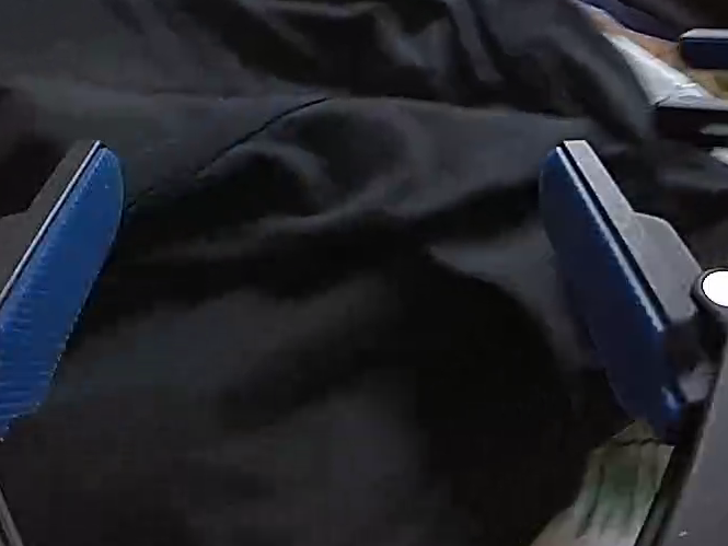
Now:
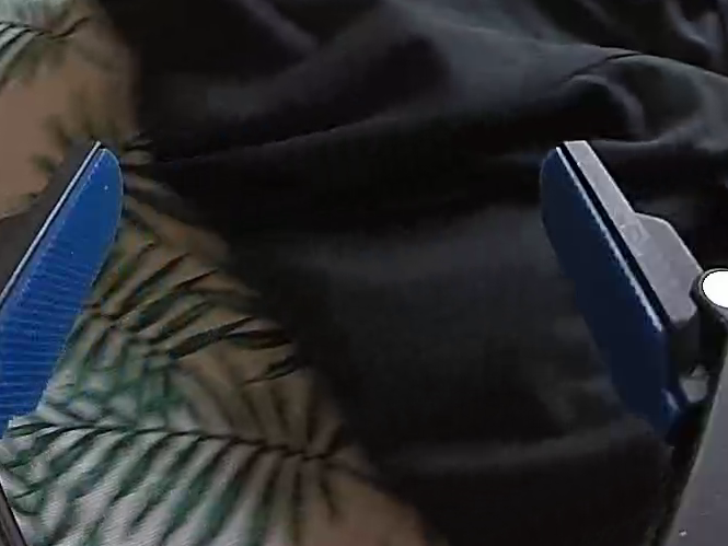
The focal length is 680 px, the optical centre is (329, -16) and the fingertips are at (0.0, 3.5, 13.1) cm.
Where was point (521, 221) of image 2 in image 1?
[179, 325]
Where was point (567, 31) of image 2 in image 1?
[266, 71]
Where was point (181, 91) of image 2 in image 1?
out of view
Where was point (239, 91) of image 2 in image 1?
out of view
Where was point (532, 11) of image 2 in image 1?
[225, 55]
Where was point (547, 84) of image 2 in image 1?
[200, 163]
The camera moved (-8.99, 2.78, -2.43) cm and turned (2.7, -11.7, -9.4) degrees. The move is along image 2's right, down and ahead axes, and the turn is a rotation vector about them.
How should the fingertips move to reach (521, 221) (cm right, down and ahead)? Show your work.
In image 1: (179, 325)
Lens distortion: too large to triangulate
Depth ~ 21.3 cm
Right of the camera ~ 6.5 cm
Down from the camera ~ 8.0 cm
From the fingertips = (right, down, depth) - fingertips = (6.5, 8.0, 21.3) - (0.0, 3.5, 13.1) = (6.5, 4.5, 8.2) cm
If I closed now, would that point be between the fingertips? no
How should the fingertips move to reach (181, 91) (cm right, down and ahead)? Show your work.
In image 1: out of view, so can't triangulate
Depth ~ 24.9 cm
Right of the camera ~ -5.6 cm
Down from the camera ~ 4.0 cm
From the fingertips = (right, down, depth) - fingertips = (-5.6, 4.0, 24.9) - (0.0, 3.5, 13.1) = (-5.6, 0.5, 11.8) cm
If I closed now, would that point be between the fingertips? no
